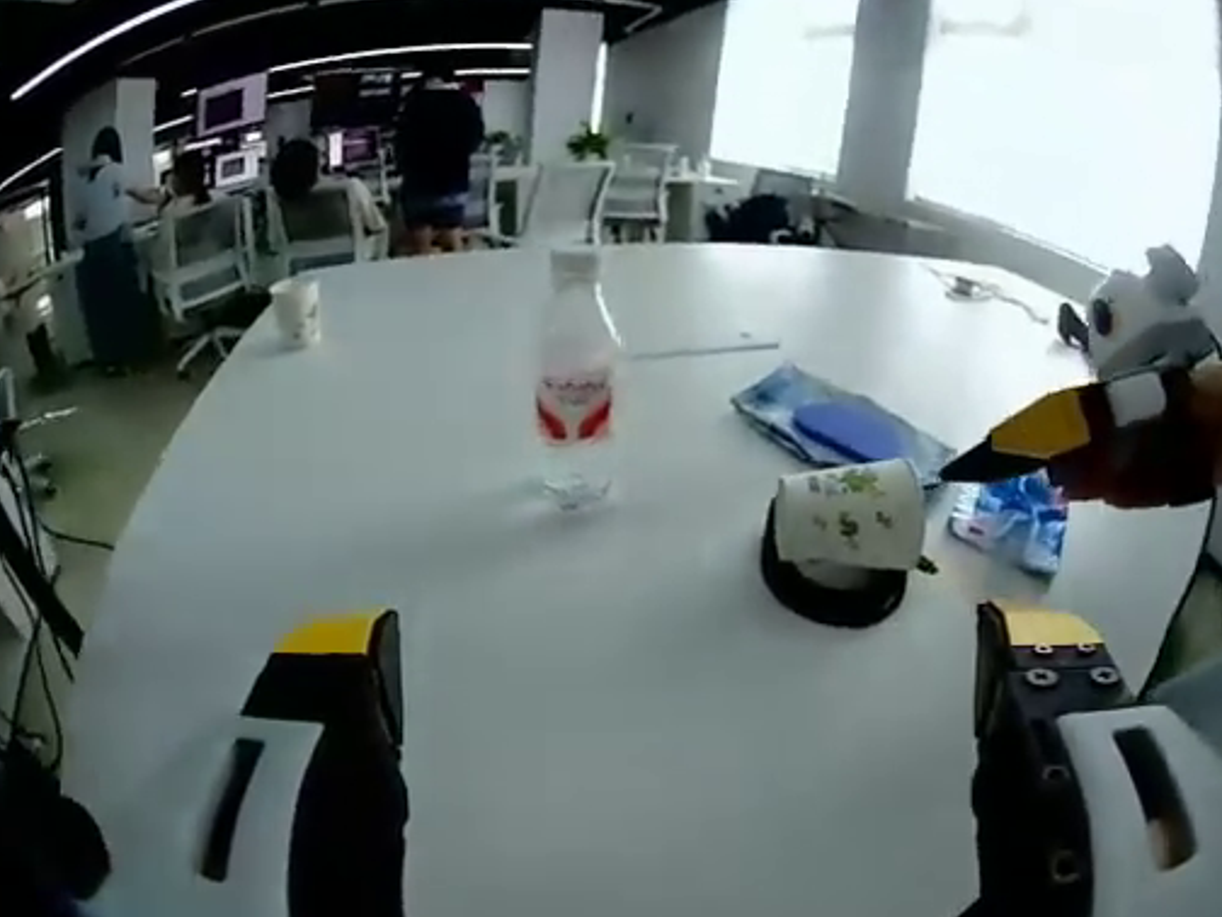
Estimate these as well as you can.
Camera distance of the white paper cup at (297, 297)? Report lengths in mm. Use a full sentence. The white paper cup at (297, 297) appears at a camera distance of 505mm.
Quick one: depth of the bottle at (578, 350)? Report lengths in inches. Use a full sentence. In camera coordinates, the bottle at (578, 350) has a depth of 11.5in.
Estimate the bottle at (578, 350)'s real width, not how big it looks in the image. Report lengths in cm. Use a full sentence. The real width of the bottle at (578, 350) is roughly 4.5cm.
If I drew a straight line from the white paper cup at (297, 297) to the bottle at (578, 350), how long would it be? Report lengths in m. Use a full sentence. distance from the white paper cup at (297, 297) to the bottle at (578, 350) is roughly 0.473m
